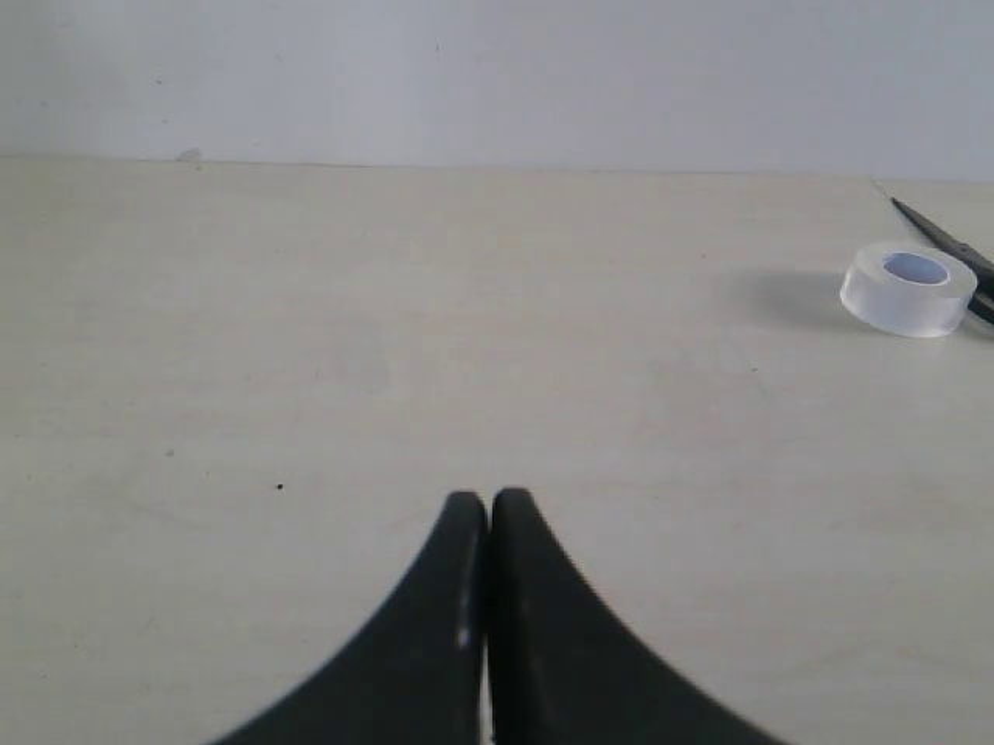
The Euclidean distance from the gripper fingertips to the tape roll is 0.44 metres.
